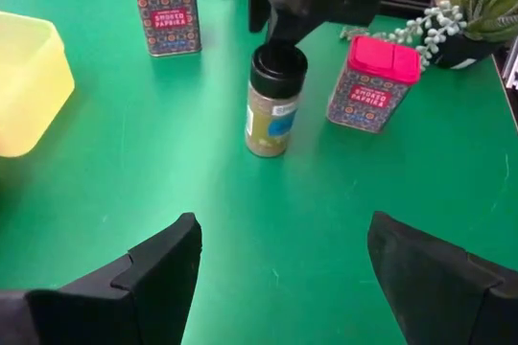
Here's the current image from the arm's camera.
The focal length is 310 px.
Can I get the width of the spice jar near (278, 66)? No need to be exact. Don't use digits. Four centimetres
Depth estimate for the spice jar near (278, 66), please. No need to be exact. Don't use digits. Twenty-three centimetres
